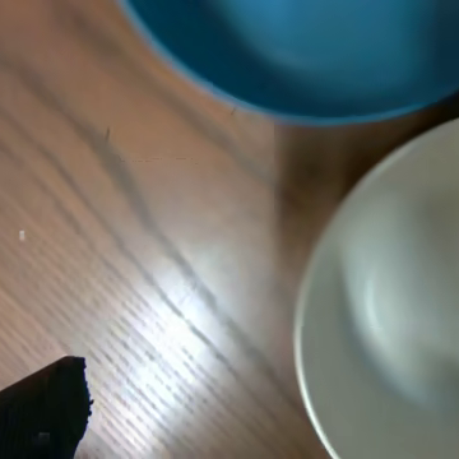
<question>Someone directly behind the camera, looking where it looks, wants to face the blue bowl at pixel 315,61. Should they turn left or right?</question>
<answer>Right.</answer>
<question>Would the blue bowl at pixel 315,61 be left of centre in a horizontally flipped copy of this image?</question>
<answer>Yes.</answer>
